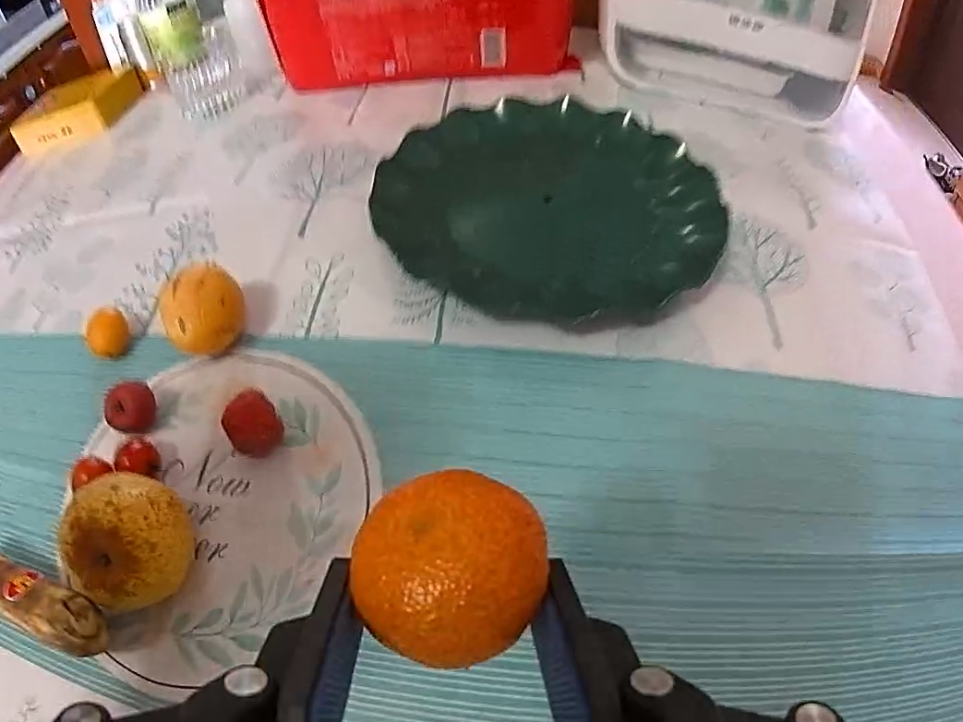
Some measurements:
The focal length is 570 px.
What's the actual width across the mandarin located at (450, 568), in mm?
around 38 mm
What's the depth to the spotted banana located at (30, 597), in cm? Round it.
around 22 cm
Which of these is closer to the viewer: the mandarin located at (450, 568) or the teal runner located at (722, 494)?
the mandarin
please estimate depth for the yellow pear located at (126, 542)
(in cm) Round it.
around 22 cm
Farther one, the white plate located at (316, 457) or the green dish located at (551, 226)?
the green dish
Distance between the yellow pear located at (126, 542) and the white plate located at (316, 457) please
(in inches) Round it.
around 4 in
